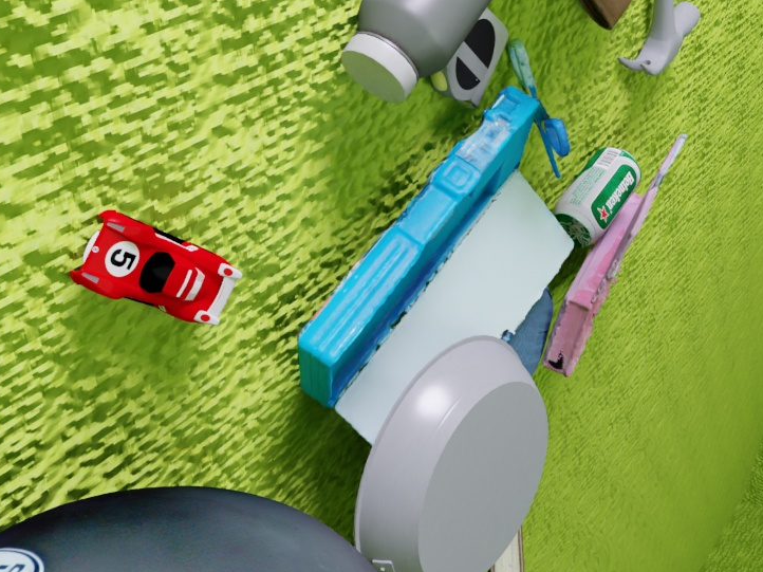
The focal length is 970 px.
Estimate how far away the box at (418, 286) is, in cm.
69.2
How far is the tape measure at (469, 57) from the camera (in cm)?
65.5
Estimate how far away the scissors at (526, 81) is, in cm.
72.7
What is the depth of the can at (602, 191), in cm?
91.7
